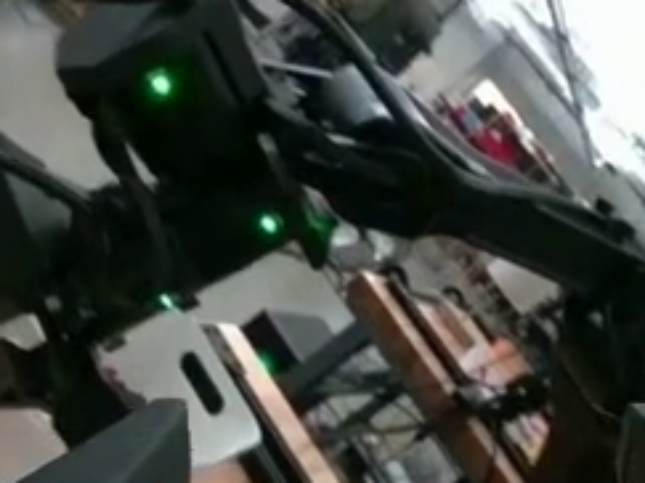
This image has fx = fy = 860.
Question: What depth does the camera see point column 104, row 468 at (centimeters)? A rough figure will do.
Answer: Estimated at 8 cm.

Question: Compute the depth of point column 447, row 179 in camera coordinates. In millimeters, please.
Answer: Roughly 397 mm from the viewpoint.

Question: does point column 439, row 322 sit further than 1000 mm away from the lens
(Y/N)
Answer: Y

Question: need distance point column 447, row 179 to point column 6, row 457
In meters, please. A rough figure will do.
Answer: That's roughly 0.29 m.

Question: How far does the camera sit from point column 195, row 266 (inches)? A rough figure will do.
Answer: It's about 15 in away.

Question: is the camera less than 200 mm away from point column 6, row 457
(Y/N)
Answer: N

